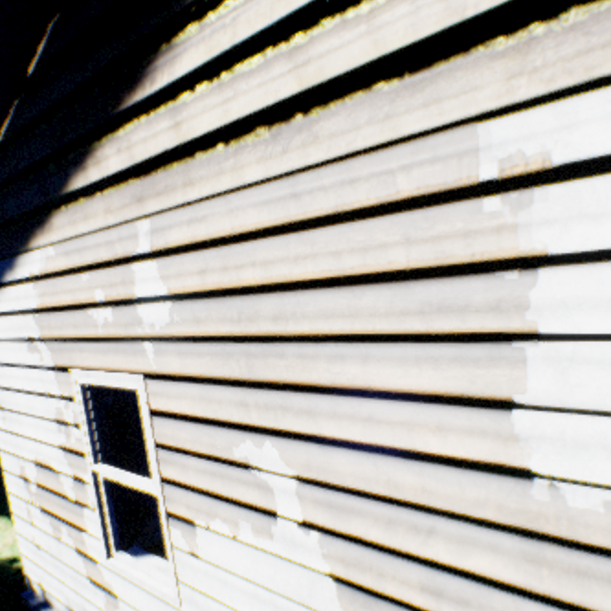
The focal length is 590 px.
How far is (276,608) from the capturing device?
303 centimetres

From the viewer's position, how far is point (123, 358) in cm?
375

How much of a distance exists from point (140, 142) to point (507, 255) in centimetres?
216

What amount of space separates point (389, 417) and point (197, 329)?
1261 millimetres

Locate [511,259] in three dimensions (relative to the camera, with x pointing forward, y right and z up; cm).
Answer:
(198, 65, 14)

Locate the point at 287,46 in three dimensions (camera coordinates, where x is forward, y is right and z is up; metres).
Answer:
(2.50, -0.09, 1.04)

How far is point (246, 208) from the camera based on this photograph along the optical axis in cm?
278

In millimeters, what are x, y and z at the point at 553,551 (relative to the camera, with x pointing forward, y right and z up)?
(1997, 829, -837)

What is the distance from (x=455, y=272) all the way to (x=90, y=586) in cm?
430

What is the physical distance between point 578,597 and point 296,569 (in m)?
1.38

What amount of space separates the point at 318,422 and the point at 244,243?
3.00 feet

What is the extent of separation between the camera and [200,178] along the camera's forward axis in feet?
9.76

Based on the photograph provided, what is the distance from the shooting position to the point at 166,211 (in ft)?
10.5

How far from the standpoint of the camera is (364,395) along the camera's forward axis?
8.05ft

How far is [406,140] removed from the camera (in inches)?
86.0

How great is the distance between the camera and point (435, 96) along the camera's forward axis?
2094 mm

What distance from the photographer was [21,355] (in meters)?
4.95

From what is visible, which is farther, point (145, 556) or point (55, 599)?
point (55, 599)

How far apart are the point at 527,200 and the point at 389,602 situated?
5.72ft

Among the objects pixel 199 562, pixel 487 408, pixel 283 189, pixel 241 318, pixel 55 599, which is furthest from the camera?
pixel 55 599

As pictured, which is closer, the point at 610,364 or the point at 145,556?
the point at 610,364

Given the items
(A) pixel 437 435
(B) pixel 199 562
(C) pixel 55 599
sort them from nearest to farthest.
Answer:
(A) pixel 437 435
(B) pixel 199 562
(C) pixel 55 599

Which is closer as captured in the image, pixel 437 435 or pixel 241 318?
pixel 437 435
